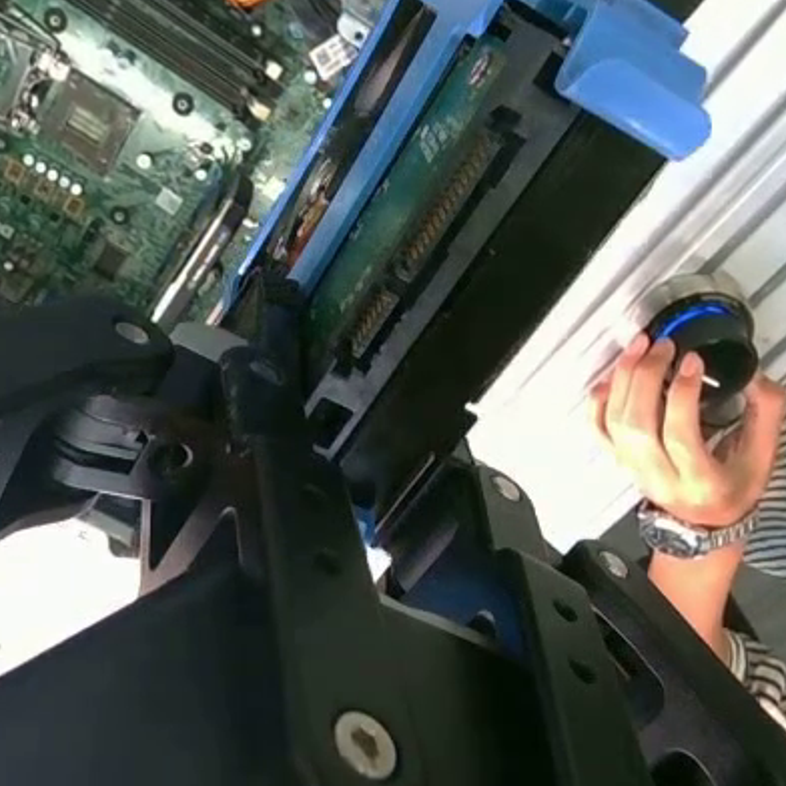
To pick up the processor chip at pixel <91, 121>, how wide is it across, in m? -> The processor chip at pixel <91, 121> is roughly 0.041 m across.
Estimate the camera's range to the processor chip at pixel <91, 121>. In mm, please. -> From where the picture was taken, the processor chip at pixel <91, 121> is about 429 mm away.
